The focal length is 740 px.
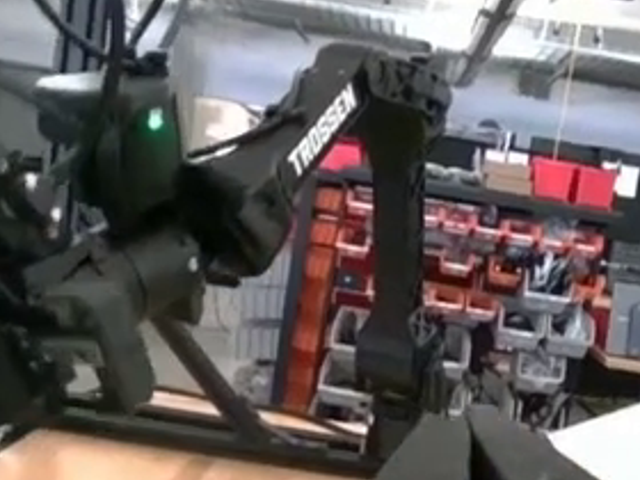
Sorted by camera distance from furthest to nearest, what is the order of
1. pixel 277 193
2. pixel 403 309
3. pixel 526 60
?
pixel 526 60 → pixel 403 309 → pixel 277 193

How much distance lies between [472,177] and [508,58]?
2.724 metres

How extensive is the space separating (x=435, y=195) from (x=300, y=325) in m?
0.678

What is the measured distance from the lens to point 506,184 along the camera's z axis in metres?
2.315

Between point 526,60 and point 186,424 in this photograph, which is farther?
point 526,60

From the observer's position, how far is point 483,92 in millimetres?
4805

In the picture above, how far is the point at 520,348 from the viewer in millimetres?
2215

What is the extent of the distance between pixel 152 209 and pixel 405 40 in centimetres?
468.2

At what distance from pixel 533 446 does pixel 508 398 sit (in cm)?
229.2

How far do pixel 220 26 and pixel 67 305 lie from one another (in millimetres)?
4986

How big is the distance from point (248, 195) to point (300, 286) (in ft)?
7.207

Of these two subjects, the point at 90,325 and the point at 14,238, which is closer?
the point at 90,325

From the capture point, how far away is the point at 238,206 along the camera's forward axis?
1.434ft

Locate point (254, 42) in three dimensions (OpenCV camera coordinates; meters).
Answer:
(-0.407, -1.280, 5.027)

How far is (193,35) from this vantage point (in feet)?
16.665

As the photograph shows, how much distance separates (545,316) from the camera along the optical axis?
221.5cm

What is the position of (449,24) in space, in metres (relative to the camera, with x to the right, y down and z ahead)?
(0.825, -1.352, 4.731)

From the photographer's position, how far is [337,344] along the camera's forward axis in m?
2.414

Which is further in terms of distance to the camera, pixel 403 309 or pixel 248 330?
pixel 248 330

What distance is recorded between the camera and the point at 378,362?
0.720m

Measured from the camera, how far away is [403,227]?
0.673m

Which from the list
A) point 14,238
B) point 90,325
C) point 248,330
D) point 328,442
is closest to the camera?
point 90,325

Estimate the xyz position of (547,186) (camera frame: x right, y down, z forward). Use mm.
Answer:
(721, -169, 2301)
